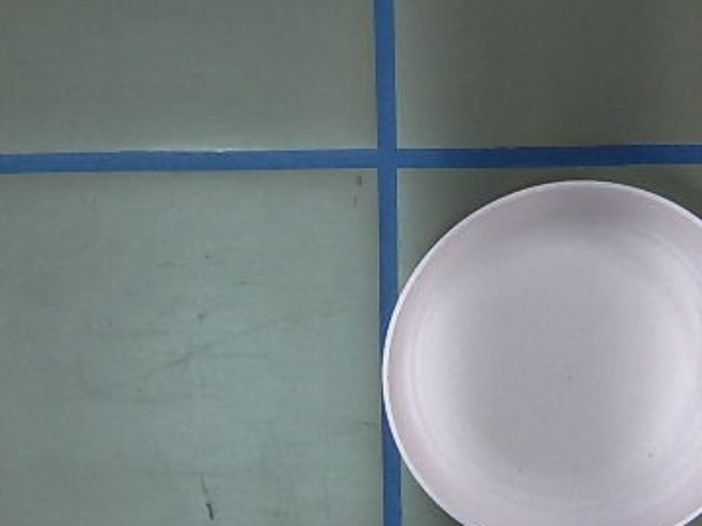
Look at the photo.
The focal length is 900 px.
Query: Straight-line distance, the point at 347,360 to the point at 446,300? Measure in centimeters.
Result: 6.5 centimeters
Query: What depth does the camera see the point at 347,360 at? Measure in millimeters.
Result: 492 millimeters
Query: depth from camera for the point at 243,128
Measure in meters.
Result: 0.475 meters
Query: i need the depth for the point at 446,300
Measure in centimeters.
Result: 47.2 centimeters
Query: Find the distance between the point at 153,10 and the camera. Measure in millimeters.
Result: 469 millimeters
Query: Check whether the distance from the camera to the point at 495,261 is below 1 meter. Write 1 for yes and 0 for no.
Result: 1
